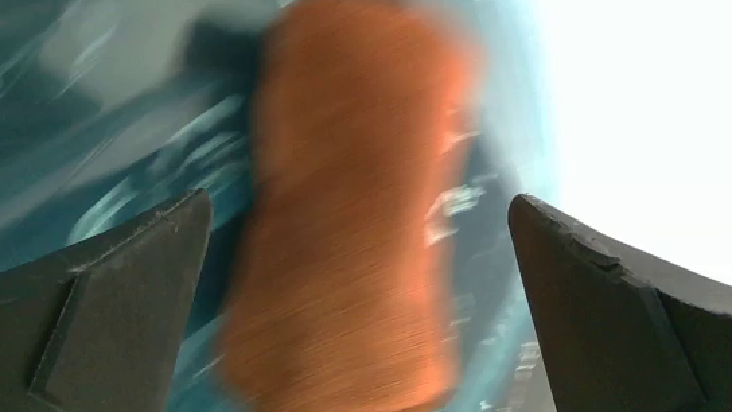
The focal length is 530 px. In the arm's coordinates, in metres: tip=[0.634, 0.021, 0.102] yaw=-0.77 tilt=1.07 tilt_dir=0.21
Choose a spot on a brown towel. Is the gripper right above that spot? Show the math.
Brown towel: pixel (339, 350)
Where the gripper would land: (207, 180)
Offset right in the image ≈ 0.013 m
Offset up in the image ≈ -0.053 m
Image right, in the arm's axes = (cos(yaw), sin(yaw)) = (cos(-0.77), sin(-0.77)) = (0.718, -0.696)
Image up, in the arm's axes = (-sin(yaw), cos(yaw)) = (0.696, 0.718)
Move = offset right * image right + offset up * image up = 0.013 * (0.718, -0.696) + (-0.053) * (0.696, 0.718) = (-0.028, -0.047) m
Target = tip + move = (0.634, 0.021) + (-0.028, -0.047) = (0.606, -0.026) m
Distance to move = sqrt((-0.028)^2 + (-0.047)^2) = 0.055 m
Lined up (within 0.02 m)? 0.055 >= 0.02, so no
